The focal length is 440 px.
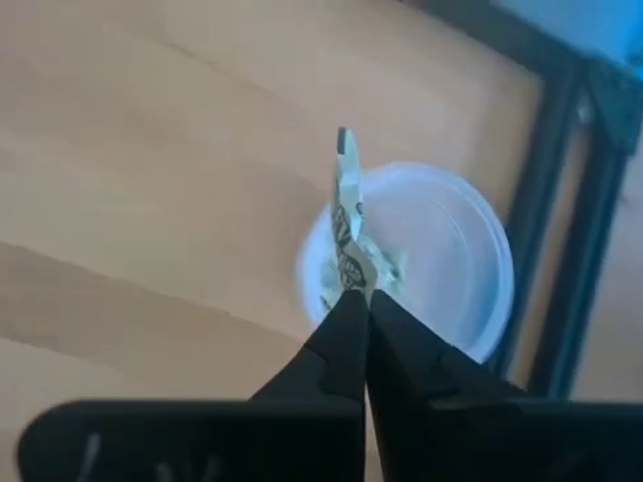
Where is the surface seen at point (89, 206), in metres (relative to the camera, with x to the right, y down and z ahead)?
(-0.133, -0.020, 0.246)

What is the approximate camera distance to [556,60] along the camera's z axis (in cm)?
32.2

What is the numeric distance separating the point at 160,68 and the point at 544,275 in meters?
0.30

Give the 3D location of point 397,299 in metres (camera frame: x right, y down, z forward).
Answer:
(0.051, 0.039, 0.295)

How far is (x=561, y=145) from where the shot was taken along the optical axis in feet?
1.05

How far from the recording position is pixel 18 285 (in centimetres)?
23.5

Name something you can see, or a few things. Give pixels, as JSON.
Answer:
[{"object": "single packet", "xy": [348, 213]}, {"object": "clear plastic bin", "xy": [450, 261]}]

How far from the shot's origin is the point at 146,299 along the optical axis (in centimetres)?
25.2

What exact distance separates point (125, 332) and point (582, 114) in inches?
13.73

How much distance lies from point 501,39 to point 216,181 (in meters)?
0.23

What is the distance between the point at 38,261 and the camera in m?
0.24

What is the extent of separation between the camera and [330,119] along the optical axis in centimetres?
28.7

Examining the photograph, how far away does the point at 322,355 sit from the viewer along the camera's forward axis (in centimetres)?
6.8

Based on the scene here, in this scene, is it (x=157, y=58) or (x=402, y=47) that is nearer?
(x=157, y=58)

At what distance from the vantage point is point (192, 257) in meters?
0.26

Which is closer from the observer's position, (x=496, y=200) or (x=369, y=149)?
(x=369, y=149)

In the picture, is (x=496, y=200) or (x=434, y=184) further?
(x=496, y=200)
